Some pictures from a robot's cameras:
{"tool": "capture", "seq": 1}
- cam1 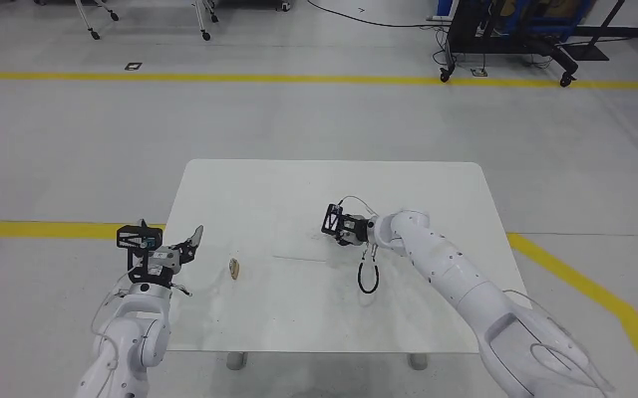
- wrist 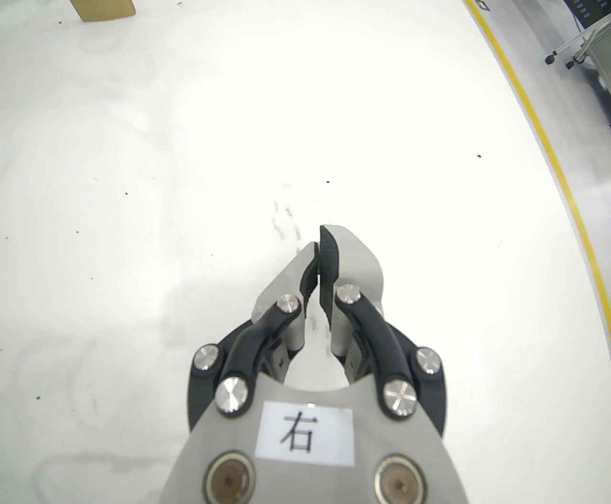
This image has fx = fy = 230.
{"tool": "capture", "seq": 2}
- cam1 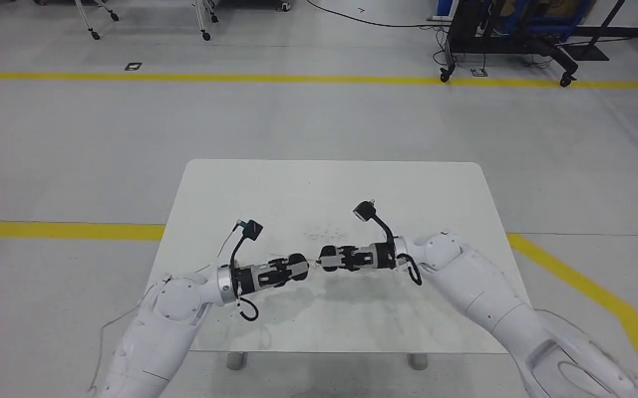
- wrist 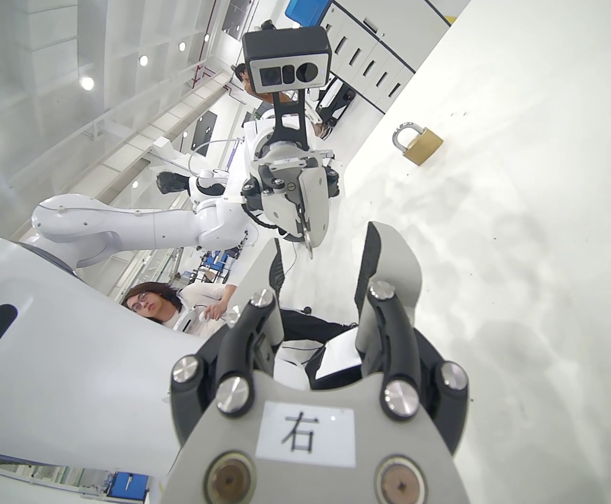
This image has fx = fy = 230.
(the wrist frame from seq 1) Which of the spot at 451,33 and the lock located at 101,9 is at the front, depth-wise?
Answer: The lock located at 101,9.
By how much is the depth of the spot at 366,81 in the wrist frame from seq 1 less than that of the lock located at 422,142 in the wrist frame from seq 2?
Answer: 14.4 centimetres.
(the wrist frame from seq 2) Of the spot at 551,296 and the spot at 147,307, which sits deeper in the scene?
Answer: The spot at 147,307.
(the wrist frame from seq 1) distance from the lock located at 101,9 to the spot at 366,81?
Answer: 23.0 centimetres.
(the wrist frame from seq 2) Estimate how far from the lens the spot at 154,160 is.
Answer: 586.1 centimetres.
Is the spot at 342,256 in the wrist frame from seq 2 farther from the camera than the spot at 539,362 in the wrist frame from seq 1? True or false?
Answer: True.
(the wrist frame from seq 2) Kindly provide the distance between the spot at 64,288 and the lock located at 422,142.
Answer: 57.8 centimetres.
